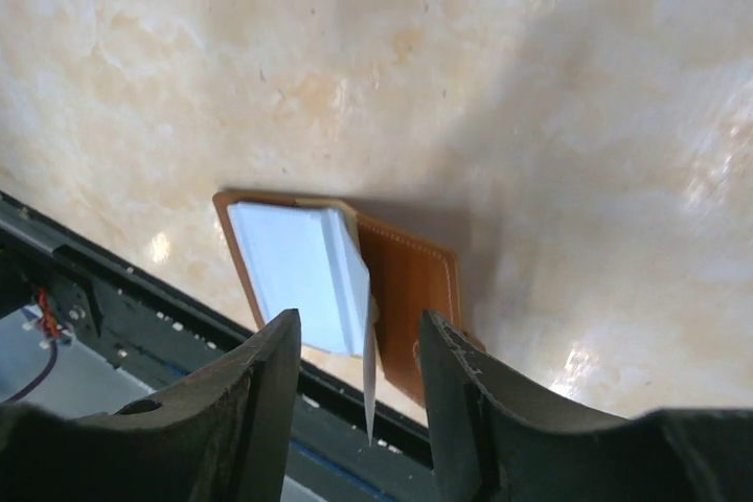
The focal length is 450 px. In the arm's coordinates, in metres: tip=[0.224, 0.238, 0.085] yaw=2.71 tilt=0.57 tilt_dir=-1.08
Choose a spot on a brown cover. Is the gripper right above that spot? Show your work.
Brown cover: pixel (412, 266)
Spot straight below the gripper: (435, 226)
Error right in the image ≈ -0.006 m
Error up in the image ≈ -0.017 m
Image right, in the arm's axes = (cos(yaw), sin(yaw)) = (cos(2.71), sin(2.71)) = (-0.908, 0.418)
Image up, in the arm's axes = (-sin(yaw), cos(yaw)) = (-0.418, -0.908)
Move = error right · image right + error up · image up = -0.006 · (-0.908, 0.418) + (-0.017) · (-0.418, -0.908) = (0.013, 0.013) m
New position = tip + move = (0.224, 0.238) + (0.013, 0.013) = (0.237, 0.251) m
Length of the move = √(0.013² + 0.013²) = 0.018 m
Lined up (within 0.02 m)? 0.018 < 0.02, so yes
